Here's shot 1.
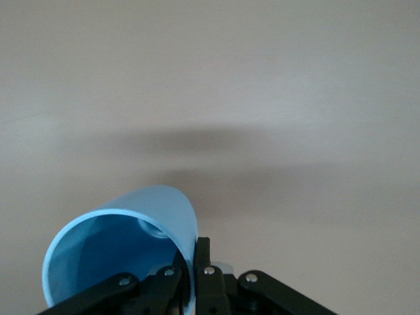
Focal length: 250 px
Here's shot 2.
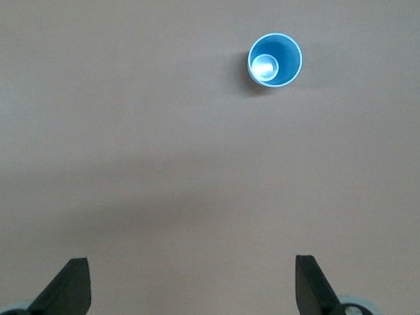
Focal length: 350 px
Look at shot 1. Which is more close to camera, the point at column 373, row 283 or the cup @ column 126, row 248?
The cup @ column 126, row 248.

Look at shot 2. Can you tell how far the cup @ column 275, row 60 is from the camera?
About 22.7 inches.

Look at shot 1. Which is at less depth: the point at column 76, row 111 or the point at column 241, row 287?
I'd say the point at column 241, row 287.

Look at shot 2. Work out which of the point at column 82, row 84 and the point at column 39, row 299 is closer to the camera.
It's the point at column 39, row 299.

